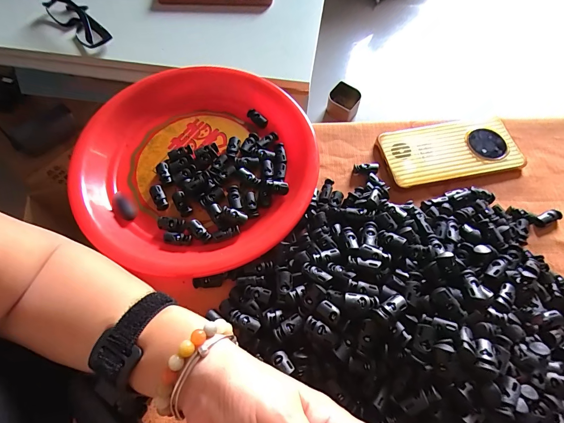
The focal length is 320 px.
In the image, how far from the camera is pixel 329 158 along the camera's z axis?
1.225ft

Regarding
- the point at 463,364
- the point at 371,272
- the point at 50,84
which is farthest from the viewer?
the point at 50,84

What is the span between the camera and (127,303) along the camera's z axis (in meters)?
0.236

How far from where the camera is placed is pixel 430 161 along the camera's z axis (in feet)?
1.202

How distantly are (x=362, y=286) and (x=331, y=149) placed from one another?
0.607 feet

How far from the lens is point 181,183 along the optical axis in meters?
0.337

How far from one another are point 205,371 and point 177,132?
0.272 metres

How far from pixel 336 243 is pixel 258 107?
0.640 ft

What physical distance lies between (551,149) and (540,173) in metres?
0.045

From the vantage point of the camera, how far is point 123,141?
0.370 meters

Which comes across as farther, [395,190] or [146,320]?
[395,190]

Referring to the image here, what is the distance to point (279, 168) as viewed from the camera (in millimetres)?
352

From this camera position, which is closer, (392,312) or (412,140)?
(392,312)

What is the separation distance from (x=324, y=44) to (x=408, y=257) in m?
1.103

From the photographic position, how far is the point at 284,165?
355mm

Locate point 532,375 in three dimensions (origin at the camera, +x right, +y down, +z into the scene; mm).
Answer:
(187, 123, 237)

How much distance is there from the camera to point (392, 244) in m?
0.281

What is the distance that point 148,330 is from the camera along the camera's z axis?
223 mm

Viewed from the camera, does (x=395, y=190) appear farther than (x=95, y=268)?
Yes

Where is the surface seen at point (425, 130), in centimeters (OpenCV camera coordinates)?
(17.5, -9.9, 38.6)

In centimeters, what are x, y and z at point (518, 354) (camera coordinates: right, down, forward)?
(17.7, 10.7, 23.7)

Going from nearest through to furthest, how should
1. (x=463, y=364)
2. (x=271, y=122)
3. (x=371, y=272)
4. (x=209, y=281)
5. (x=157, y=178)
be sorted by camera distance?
(x=463, y=364) → (x=371, y=272) → (x=209, y=281) → (x=157, y=178) → (x=271, y=122)

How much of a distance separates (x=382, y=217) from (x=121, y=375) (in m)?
0.244
